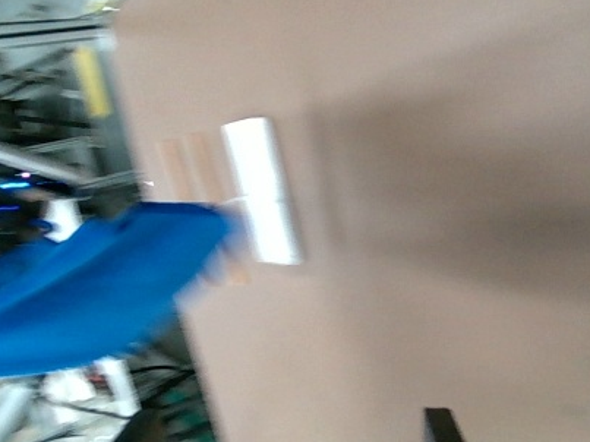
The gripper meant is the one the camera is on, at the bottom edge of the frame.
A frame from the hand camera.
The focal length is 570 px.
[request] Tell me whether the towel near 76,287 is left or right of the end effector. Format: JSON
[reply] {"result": "left"}
